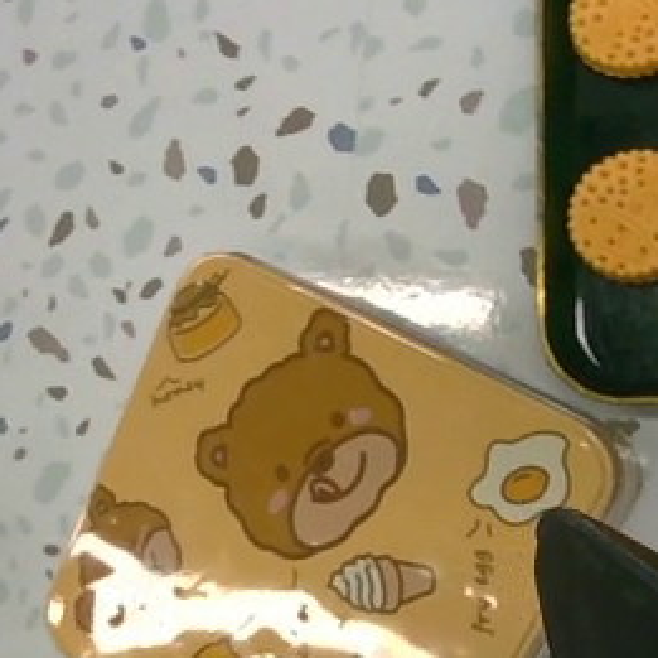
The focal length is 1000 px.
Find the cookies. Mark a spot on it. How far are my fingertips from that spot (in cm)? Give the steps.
Where the fingertips would meet: at (247, 533), depth: about 14.9 cm
Cookies: at (639, 213), depth: about 35.4 cm
Ahead = object depth - fingertip depth = 35.4 - 14.9 = 20.5 cm
Right of the fingertips: about 13.8 cm
Down from the fingertips: about -9.0 cm
Straight-line distance = sqrt(ahead^2 + right^2 + down^2) = sqrt(20.5^2 + 13.8^2 + (-9.0)^2) = 26.3 cm
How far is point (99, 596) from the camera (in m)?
0.404
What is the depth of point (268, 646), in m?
0.365
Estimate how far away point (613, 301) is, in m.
0.368
